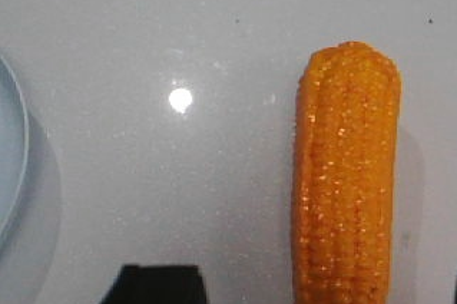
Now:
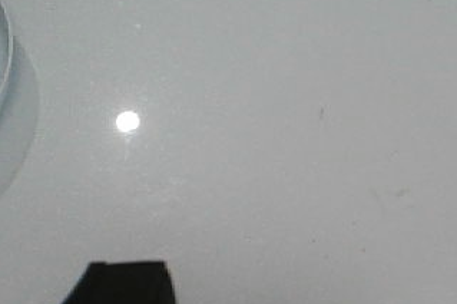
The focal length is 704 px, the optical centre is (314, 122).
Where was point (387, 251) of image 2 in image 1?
out of view
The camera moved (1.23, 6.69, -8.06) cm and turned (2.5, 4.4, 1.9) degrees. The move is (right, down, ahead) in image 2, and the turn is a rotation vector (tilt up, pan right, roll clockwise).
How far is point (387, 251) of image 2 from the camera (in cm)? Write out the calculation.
In image 1: out of view, so can't triangulate
Depth ≈ 34.4 cm
